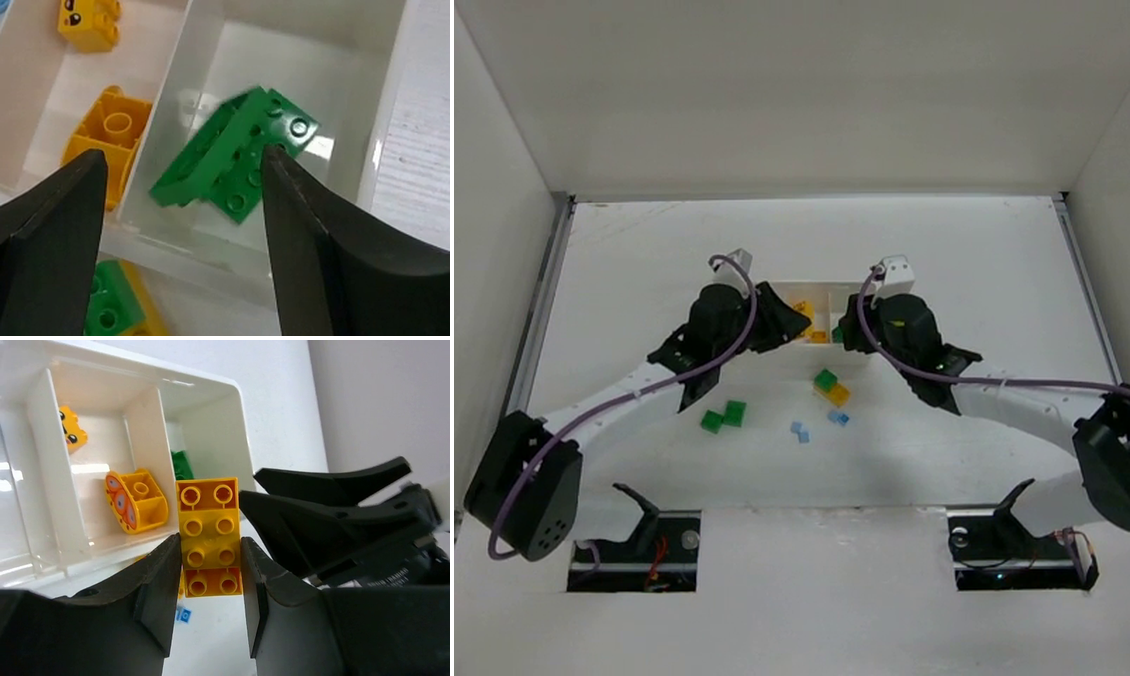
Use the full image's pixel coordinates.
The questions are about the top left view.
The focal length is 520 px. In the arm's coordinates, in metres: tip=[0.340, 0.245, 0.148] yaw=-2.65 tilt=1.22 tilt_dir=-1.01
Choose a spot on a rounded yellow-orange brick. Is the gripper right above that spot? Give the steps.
Rounded yellow-orange brick: pixel (114, 139)
Spot straight below the gripper: (231, 199)
Gap right in the picture ~ -0.052 m
Gap up in the picture ~ 0.026 m
Picture right, in the arm's axes = (cos(yaw), sin(yaw)) = (cos(-2.65), sin(-2.65)) = (-0.882, -0.472)
Picture up, in the arm's axes = (-sin(yaw), cos(yaw)) = (0.472, -0.882)
Move = gap right * picture right + gap up * picture up = -0.052 * (-0.882, -0.472) + 0.026 * (0.472, -0.882) = (0.058, 0.002) m
Target = tip + move = (0.340, 0.245) + (0.058, 0.002) = (0.398, 0.247) m
Length of the move = sqrt(0.058**2 + 0.002**2) = 0.058 m
Lined up (within 0.02 m)? 0.058 >= 0.02, so no
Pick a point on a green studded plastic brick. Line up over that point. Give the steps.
Green studded plastic brick: pixel (226, 150)
Spot straight below the gripper: (231, 199)
Gap right in the picture ~ -0.001 m
Gap up in the picture ~ 0.021 m
Picture right, in the arm's axes = (cos(yaw), sin(yaw)) = (cos(-2.65), sin(-2.65)) = (-0.882, -0.472)
Picture up, in the arm's axes = (-sin(yaw), cos(yaw)) = (0.472, -0.882)
Move = gap right * picture right + gap up * picture up = -0.001 * (-0.882, -0.472) + 0.021 * (0.472, -0.882) = (0.011, -0.018) m
Target = tip + move = (0.340, 0.245) + (0.011, -0.018) = (0.351, 0.227) m
Length of the move = sqrt(0.011**2 + (-0.018)**2) = 0.021 m
Lined up before the move (within 0.02 m)? 0.021 >= 0.02, so no
